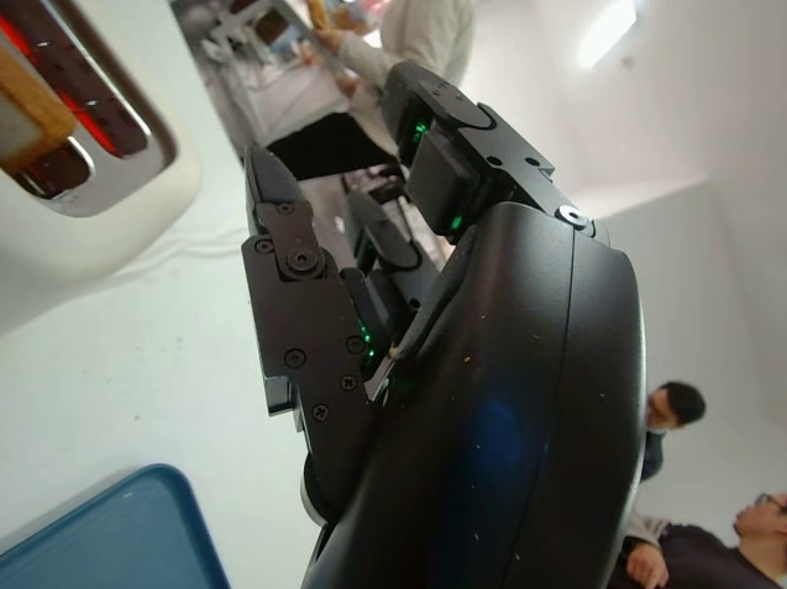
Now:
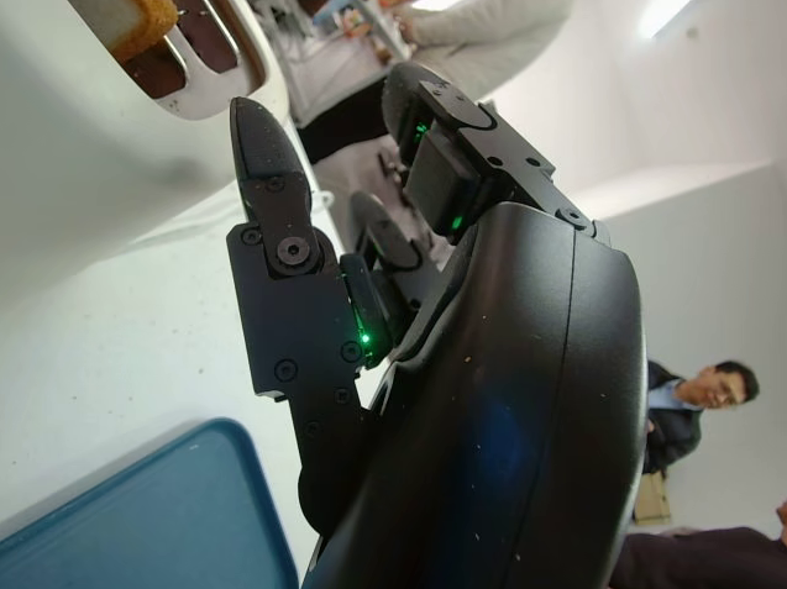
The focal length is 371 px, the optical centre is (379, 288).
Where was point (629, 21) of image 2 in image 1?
[570, 52]
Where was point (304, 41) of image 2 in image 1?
[262, 69]
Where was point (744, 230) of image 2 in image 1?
[685, 241]
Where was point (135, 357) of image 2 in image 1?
[65, 409]
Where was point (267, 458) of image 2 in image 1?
[209, 499]
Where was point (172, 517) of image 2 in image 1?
[106, 566]
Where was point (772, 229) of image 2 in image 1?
[711, 239]
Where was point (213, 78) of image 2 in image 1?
[118, 165]
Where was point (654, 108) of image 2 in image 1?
[597, 131]
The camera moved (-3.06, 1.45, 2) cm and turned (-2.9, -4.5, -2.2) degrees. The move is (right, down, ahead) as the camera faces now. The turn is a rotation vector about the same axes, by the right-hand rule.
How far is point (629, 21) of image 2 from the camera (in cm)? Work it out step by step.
Same point in image 1: (570, 52)
Lens distortion: small
Corrected for the turn = (570, 52) rotated by (2.9, 4.5, 2.2) degrees = (626, 21)
Parallax in x = 626 - 629 = -3 px, too small to triangulate
Depth by eye ≈ 293.5 cm
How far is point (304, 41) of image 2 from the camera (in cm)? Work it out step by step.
Same point in image 1: (262, 69)
Lens distortion: small
Corrected for the turn = (262, 69) rotated by (2.9, 4.5, 2.2) degrees = (299, 44)
Parallax in x = 299 - 304 = -5 px, too small to triangulate
Depth by eye ≈ 252.0 cm
